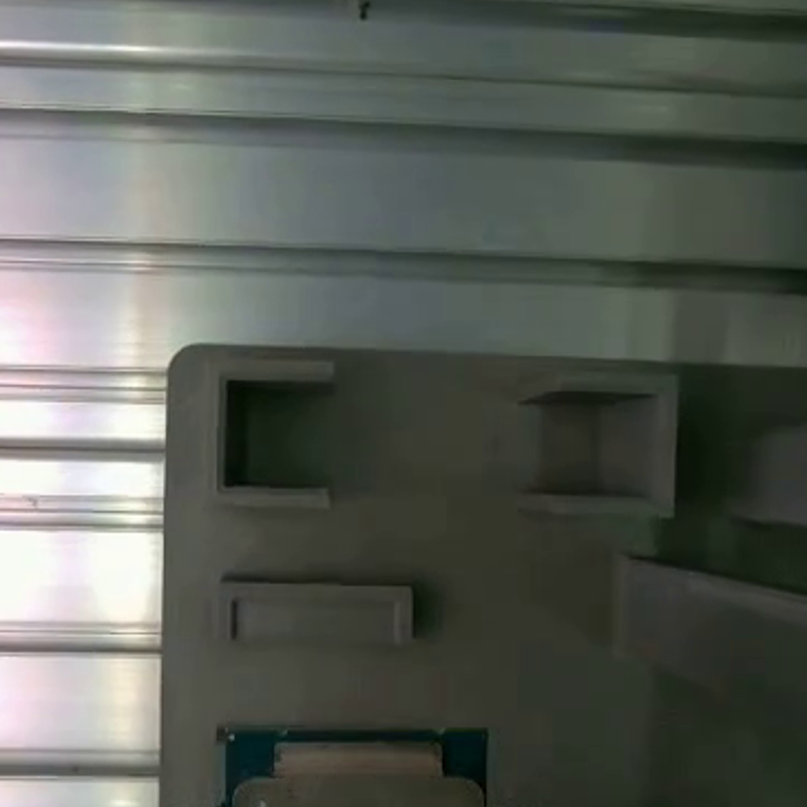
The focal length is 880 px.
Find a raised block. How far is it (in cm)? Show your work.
Location: (317, 613)
Edge pixels: (216, 611), (411, 617)
Apparent size = sqrt((411 - 216)**2 + (617 - 611)**2) = 195 px
Physical size ~ 5.7 cm
Distance = focal length * physical size / apparent size = 880 * 5.7 / 195 = 25.7 cm
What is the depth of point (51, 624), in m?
0.273
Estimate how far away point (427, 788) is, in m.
0.144
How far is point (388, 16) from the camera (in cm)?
26.8
